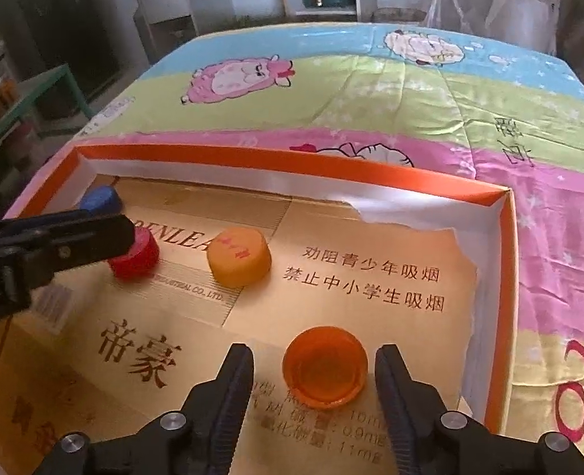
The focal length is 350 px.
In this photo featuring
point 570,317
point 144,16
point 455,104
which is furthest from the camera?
point 144,16

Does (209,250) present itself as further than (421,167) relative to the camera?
No

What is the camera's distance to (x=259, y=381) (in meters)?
0.132

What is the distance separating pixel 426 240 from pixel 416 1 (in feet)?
6.044

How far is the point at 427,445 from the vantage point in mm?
66

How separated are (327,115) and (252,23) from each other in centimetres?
180.9

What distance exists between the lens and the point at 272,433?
118mm

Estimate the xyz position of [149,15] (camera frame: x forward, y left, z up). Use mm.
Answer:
(1534, 798, 1222)

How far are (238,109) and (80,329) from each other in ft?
0.685

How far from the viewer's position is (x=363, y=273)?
0.513 ft

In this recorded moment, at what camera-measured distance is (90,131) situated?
32.9cm

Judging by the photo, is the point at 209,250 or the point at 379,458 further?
the point at 209,250

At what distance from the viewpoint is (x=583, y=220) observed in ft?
0.519

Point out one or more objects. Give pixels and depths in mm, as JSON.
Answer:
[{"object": "cartoon-sheep cloth", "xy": [523, 123], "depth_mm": 222}, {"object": "upturned orange cap", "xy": [325, 371], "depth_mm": 121}]

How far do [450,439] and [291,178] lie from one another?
14.8 centimetres

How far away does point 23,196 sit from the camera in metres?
0.277

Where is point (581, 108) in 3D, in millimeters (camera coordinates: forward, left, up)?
(232, -268, 129)

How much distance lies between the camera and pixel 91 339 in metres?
0.155
